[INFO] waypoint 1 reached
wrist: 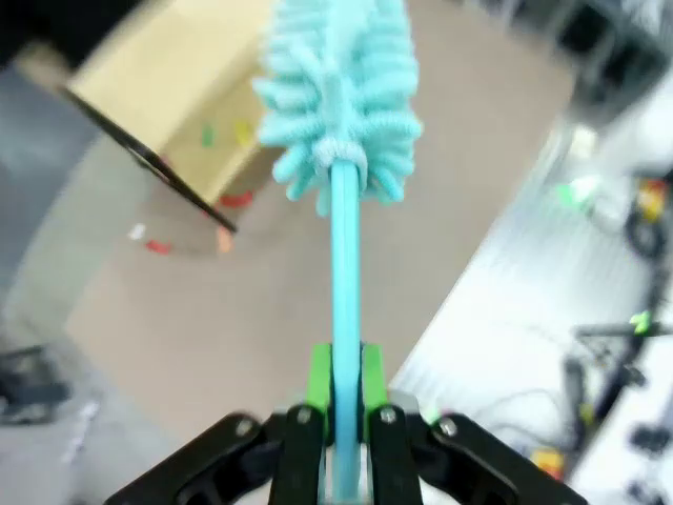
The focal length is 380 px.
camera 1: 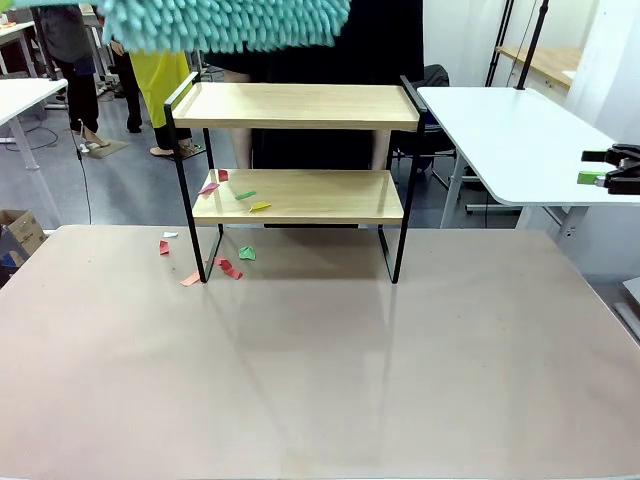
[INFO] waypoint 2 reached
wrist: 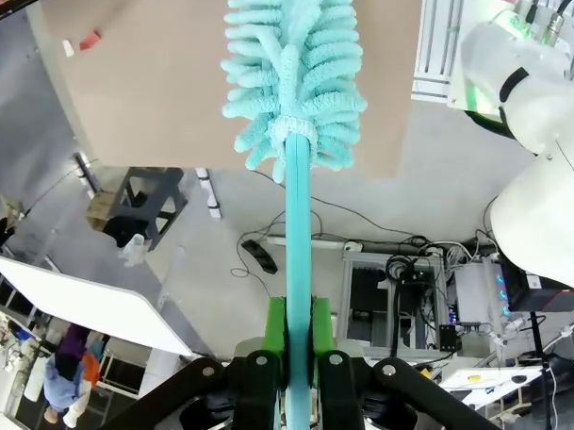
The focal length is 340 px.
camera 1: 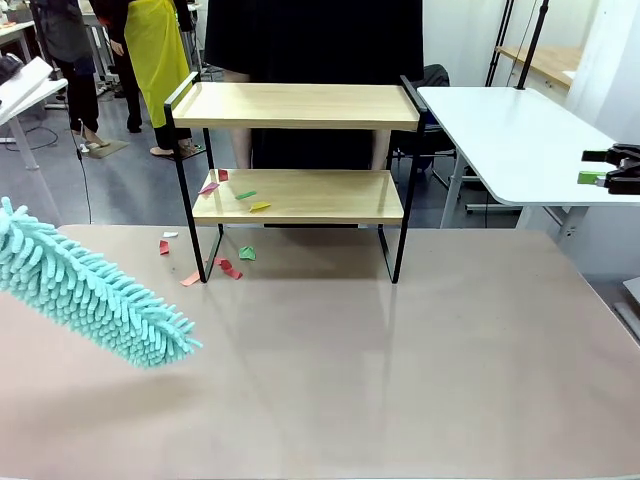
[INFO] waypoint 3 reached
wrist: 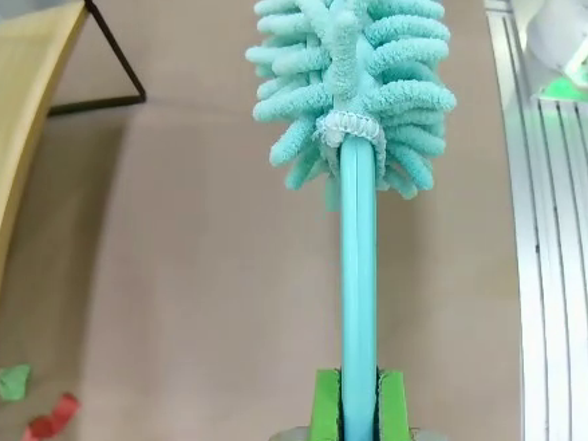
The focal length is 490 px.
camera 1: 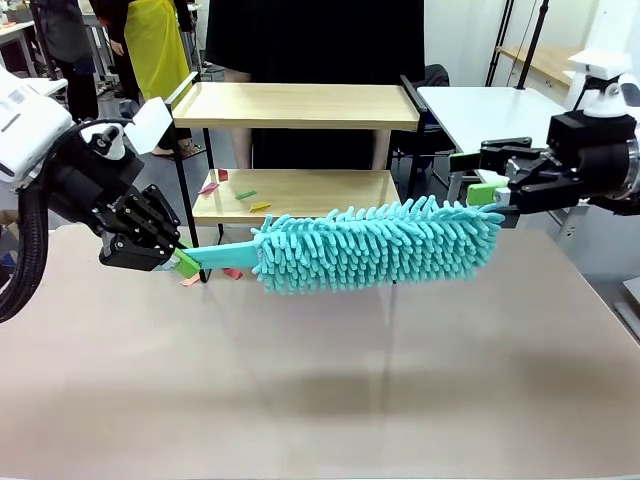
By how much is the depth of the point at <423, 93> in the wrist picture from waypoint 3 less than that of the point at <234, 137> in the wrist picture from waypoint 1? 414mm
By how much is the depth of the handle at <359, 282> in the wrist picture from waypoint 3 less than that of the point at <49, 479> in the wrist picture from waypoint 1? 1281mm
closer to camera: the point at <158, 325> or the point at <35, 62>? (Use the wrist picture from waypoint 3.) the point at <35, 62>
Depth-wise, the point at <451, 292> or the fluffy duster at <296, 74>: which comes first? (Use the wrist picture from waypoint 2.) the fluffy duster at <296, 74>
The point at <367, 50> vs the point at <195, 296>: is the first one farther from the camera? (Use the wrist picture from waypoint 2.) no
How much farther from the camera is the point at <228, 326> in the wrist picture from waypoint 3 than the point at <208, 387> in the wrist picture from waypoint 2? 328mm
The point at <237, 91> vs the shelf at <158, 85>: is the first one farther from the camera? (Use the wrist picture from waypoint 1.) yes
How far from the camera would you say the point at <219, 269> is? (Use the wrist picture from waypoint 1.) approximately 680mm
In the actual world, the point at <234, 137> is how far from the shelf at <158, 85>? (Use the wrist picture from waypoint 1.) approximately 187mm
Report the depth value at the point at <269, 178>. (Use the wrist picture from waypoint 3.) approximately 472mm
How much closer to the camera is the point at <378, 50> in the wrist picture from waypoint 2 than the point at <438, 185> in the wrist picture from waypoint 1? 289mm
